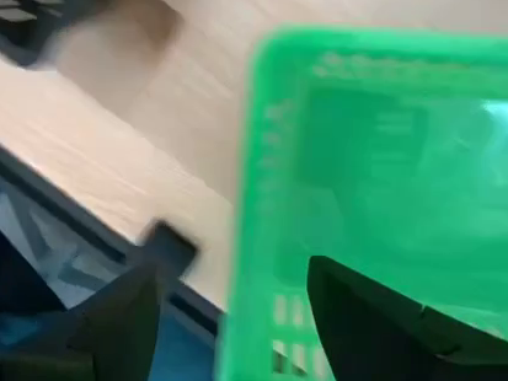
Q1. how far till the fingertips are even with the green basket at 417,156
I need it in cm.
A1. 5.3

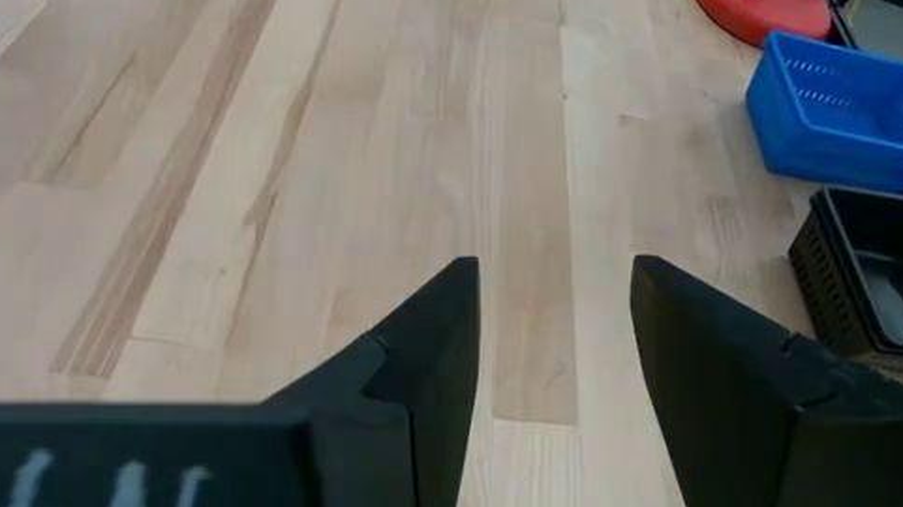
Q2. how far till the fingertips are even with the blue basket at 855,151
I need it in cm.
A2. 33.6

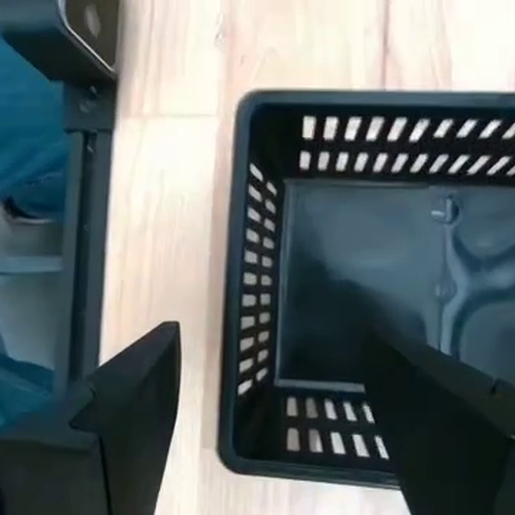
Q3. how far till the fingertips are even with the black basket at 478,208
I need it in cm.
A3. 8.2

